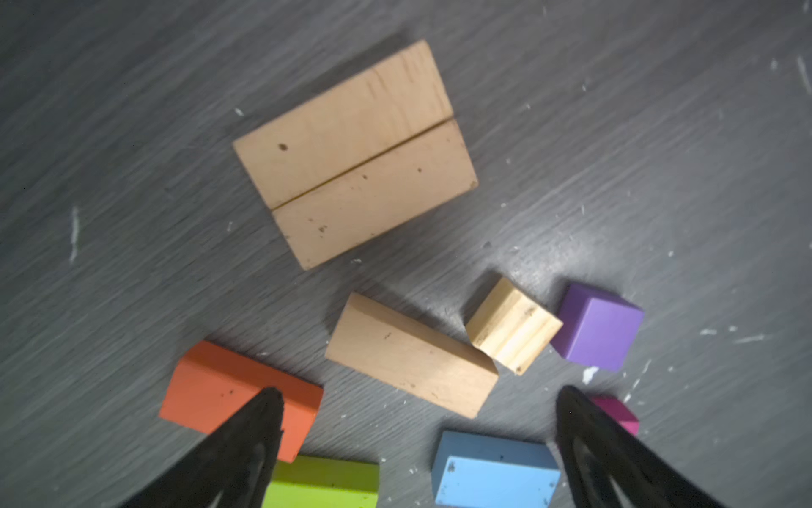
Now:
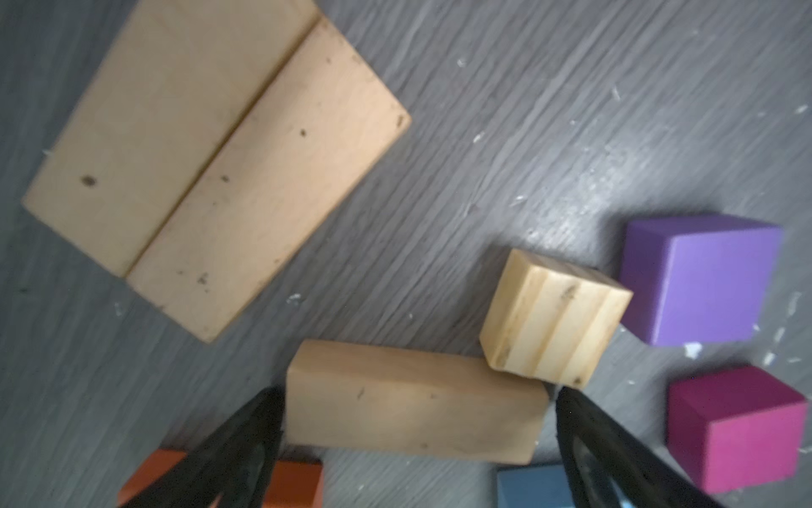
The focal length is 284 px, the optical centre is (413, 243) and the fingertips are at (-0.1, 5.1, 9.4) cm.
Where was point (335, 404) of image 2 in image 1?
[368, 338]
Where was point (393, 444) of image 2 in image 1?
[393, 379]
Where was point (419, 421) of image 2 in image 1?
[416, 367]
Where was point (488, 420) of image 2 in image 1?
[459, 379]
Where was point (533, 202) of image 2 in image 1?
[522, 253]
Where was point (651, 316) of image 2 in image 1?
[569, 341]
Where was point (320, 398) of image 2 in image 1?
[359, 330]
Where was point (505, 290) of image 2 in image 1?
[492, 299]
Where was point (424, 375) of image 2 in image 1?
[429, 337]
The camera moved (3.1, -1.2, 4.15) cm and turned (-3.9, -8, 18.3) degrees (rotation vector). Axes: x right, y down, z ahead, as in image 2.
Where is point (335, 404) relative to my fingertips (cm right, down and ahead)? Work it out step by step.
Match in image 1: (368, 338)
Lens distortion: small
Corrected for the turn = (368, 338) rotated by (3.9, 8, -18.3) degrees = (436, 320)
Disparity in x = 436 - 335 = 101 px
Pixels from centre = 436 - 413 = 23 px
Depth = (focal length * move right - pixels from centre * move ahead) / disparity = (284 * 3.1 - 23 * 4.15) / 101 = (880.4 - 95.45) / 101 = 784.95 / 101 = 7.8 cm
Right of the camera ≈ -2.1 cm
Down from the camera ≈ 4.1 cm
Offset = (right, down, depth) - fingertips = (-2.1, 4.1, 7.8) - (-0.1, 5.1, 9.4) = (-2.0, -1.0, -1.6) cm
If I closed now, would that point be between the fingertips? maybe
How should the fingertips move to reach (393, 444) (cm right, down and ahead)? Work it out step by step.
Match in image 1: (393, 379)
Lens distortion: small
Corrected for the turn = (393, 379) rotated by (3.9, 8, -18.3) degrees = (472, 351)
Disparity in y = 351 - 444 = -93 px
Pixels from centre = 351 - 243 = 108 px
Depth = (focal length * move down - pixels from centre * move ahead) / disparity = (284 * (-1.2) - 108 * 4.15) / (-93) = (-340.8 - 448.2) / (-93) = -789 / (-93) = 8.5 cm
Right of the camera ≈ -0.6 cm
Down from the camera ≈ 5.6 cm
Offset = (right, down, depth) - fingertips = (-0.6, 5.6, 8.5) - (-0.1, 5.1, 9.4) = (-0.5, 0.5, -0.9) cm
If I closed now, would that point be between the fingertips? yes
